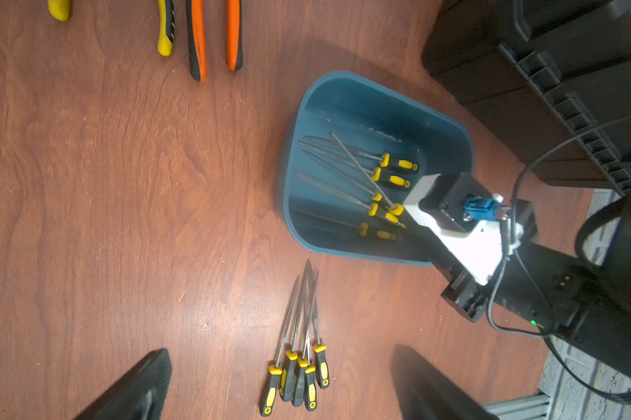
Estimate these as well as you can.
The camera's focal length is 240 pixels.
gripper tip distance to the shallow teal-blue plastic storage box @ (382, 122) (millimeters): 294
